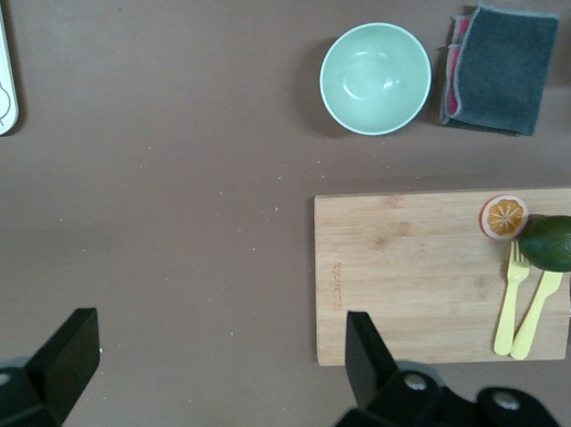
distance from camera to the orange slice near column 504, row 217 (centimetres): 51.6
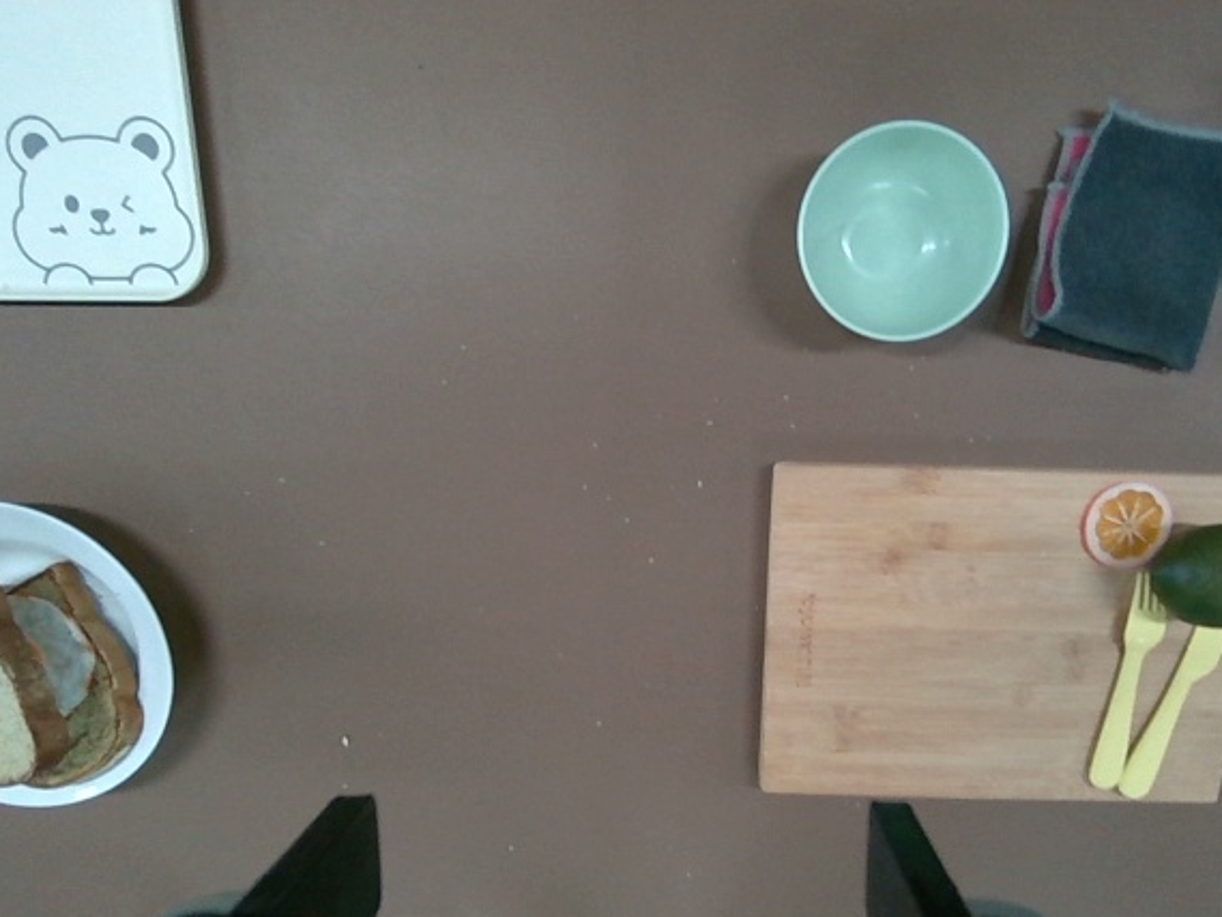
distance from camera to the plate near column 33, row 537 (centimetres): 54.7
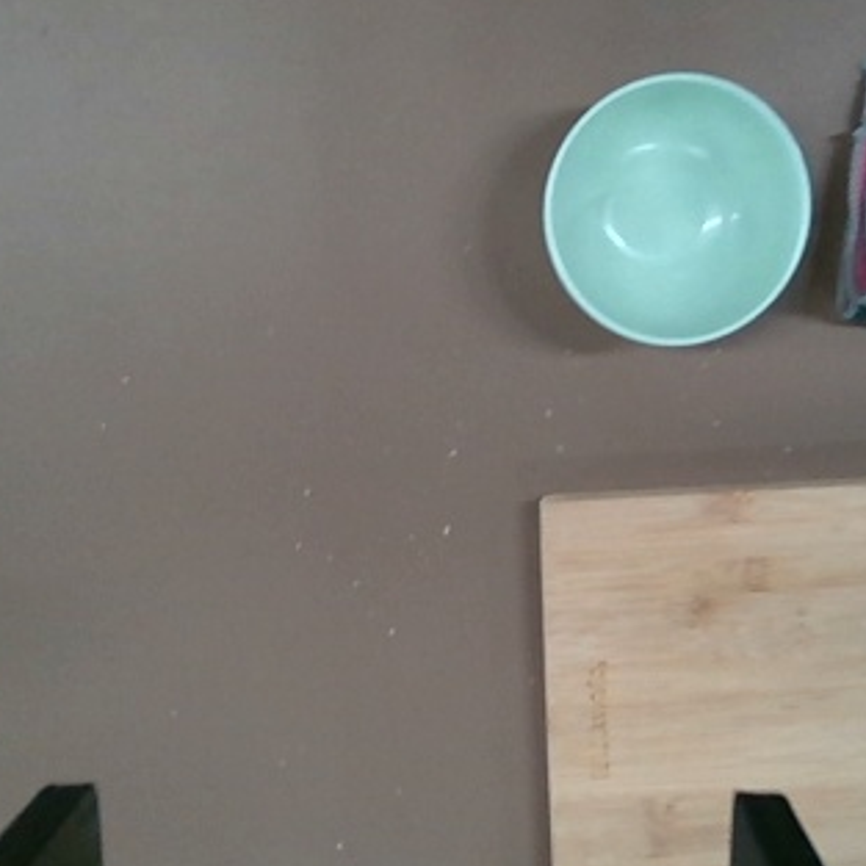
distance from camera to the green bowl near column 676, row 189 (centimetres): 51.4
